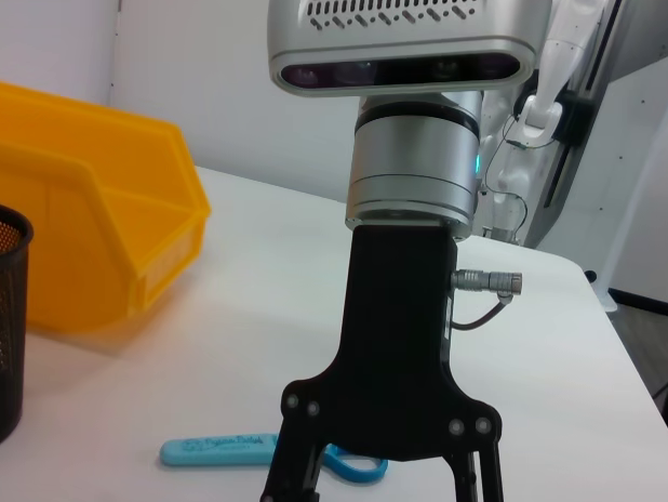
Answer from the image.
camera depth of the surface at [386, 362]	21.0 centimeters
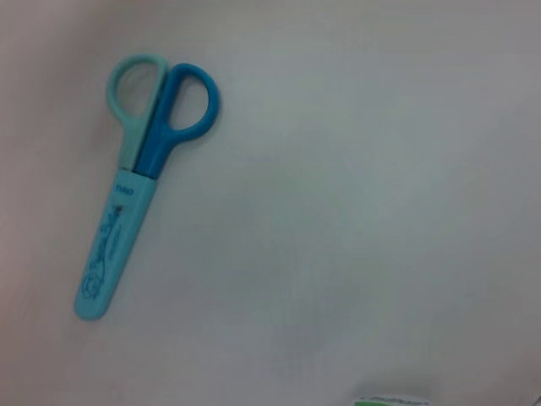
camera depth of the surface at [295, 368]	21.3 centimeters
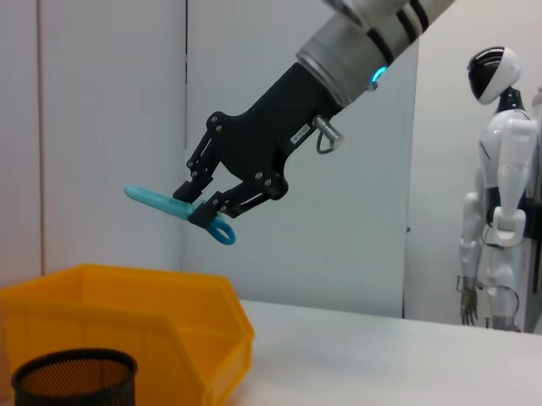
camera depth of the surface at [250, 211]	91.3 centimeters
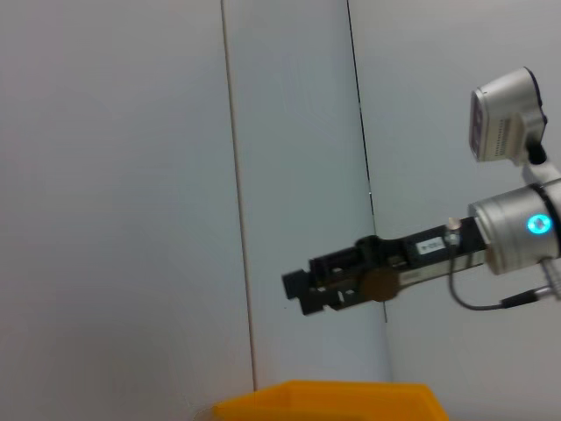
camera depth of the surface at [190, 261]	59.8 centimeters
